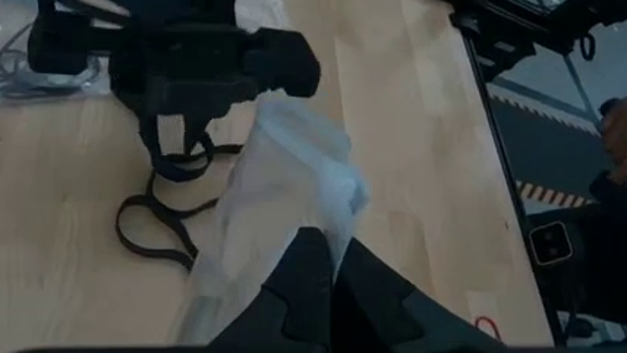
What's the depth of the spot at column 63, row 44 in this frame in millimetres? Number only.
265

Camera distance of the spot at column 399, row 46 in millimetres? Number only.
645

Along the viewing direction, how far away is the spot at column 542, row 27 in millimetres? Number only.
873

Given the spot at column 41, row 185 and the spot at column 517, row 238, return the one farther from the camera.
spot at column 517, row 238

What's the z-distance of the spot at column 428, row 72 from the camera in millimetres? Number only.
652

Please report the distance between the lens and the spot at column 481, row 283. (in millimetres) Number only.
515

